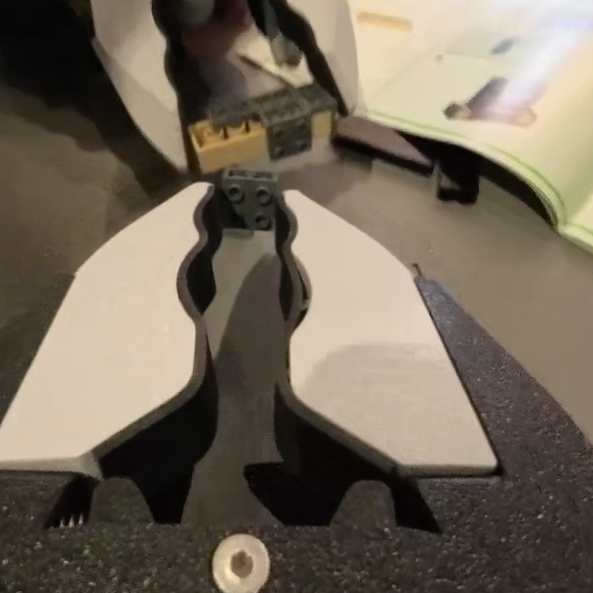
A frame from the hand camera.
Depth of the surface at (186, 272) from the viewer? Give it in millimeters. Reply in plain English. The distance between the lens and the surface at (186, 272) is 93 millimeters.
The surface at (465, 127) — depth? Give it in millimeters. Reply in plain English. The photo places the surface at (465, 127) at a depth of 217 millimeters.
Please tell me the depth of the surface at (35, 379) as seen from the camera. Give it in millimeters. Reply in plain English. Along the camera's viewing axis, the surface at (35, 379) is 72 millimeters out.
How far off is the surface at (314, 339) from whoever took this picture? Give it in millimeters. Reply in plain English. The surface at (314, 339) lies at roughly 83 millimeters from the camera.
Estimate depth: the surface at (560, 200). Give it in millimeters. Reply in plain English. Seen from the camera, the surface at (560, 200) lies at a depth of 205 millimeters.
In terms of distance to the camera, which is greater: the surface at (136, 156) or the surface at (537, 542)? Reply in plain English. Depth comparison of the surface at (136, 156) and the surface at (537, 542): the farther is the surface at (136, 156).
